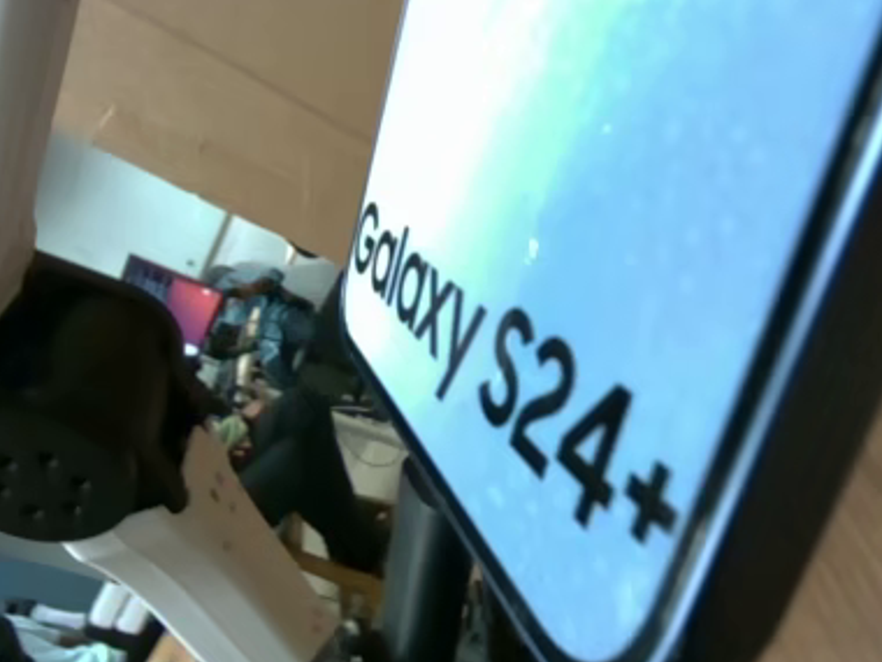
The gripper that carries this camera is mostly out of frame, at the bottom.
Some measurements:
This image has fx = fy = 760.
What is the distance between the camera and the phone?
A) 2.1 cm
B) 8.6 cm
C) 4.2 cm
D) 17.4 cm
C
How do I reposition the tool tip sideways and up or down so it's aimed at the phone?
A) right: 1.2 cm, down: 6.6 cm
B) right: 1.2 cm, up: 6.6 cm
B
